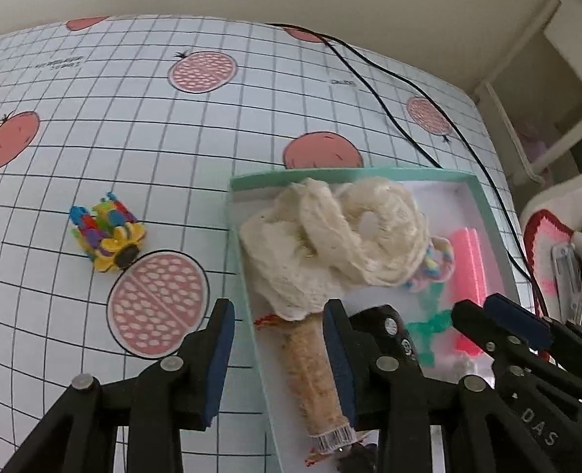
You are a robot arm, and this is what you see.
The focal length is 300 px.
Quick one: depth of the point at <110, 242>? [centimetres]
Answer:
14.2 cm
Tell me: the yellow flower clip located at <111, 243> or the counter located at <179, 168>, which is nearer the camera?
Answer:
The yellow flower clip
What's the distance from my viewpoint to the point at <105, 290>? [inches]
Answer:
6.3 in
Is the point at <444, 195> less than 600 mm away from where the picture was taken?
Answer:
Yes
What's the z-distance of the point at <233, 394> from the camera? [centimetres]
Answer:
16.0 cm
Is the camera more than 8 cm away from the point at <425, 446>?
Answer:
No
